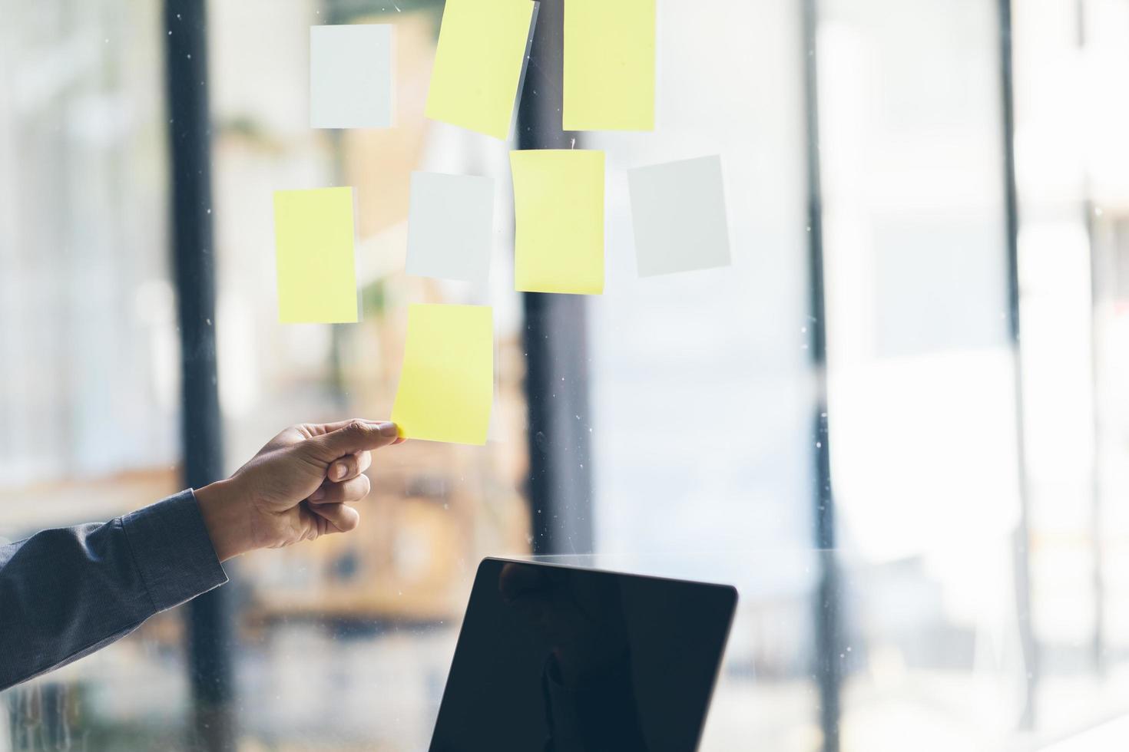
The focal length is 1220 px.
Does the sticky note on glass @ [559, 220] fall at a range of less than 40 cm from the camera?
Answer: no
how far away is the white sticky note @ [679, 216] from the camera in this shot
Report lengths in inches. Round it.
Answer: 34 in
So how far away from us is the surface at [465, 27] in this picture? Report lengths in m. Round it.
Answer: 0.87 m
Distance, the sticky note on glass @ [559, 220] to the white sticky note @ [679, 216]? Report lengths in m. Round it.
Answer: 0.08 m
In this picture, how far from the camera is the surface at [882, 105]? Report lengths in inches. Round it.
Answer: 35 in
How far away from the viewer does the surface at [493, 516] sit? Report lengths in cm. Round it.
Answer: 89 cm
